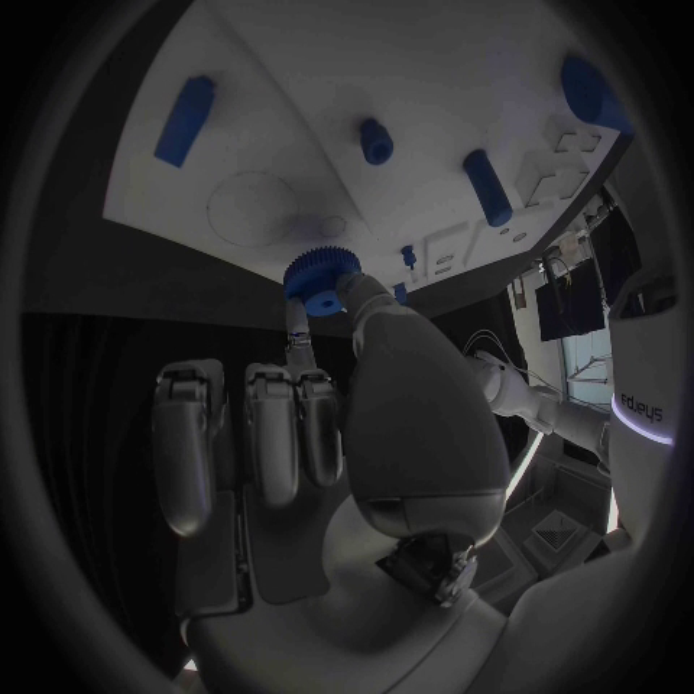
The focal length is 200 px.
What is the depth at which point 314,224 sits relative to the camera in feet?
0.45

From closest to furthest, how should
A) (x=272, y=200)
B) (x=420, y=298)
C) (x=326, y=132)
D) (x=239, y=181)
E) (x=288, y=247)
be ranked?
(x=326, y=132) < (x=239, y=181) < (x=272, y=200) < (x=288, y=247) < (x=420, y=298)

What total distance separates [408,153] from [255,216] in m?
0.10

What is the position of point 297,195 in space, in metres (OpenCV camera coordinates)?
(-0.030, -0.078, 0.109)

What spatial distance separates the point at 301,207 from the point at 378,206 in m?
0.05

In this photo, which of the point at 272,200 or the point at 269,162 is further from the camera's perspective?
the point at 272,200

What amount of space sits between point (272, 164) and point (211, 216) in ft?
0.17

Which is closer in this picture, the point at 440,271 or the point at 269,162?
the point at 269,162

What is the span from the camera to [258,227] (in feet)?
0.41

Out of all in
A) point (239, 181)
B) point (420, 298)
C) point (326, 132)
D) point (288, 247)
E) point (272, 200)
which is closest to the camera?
point (326, 132)

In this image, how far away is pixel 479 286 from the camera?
439 mm

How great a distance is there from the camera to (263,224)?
123mm

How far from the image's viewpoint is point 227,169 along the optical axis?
0.08 m

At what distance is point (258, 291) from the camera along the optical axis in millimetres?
216

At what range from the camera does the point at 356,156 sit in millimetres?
79

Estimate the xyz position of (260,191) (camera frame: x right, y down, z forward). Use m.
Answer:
(-0.050, -0.076, 0.097)

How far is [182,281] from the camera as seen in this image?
0.15m

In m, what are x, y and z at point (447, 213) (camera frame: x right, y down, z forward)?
(0.099, -0.101, 0.151)

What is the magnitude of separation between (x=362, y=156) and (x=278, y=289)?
0.569 feet

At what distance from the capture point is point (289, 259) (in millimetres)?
172

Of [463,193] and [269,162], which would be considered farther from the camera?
[463,193]

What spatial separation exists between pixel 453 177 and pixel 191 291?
0.25 meters

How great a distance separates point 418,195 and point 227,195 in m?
0.12
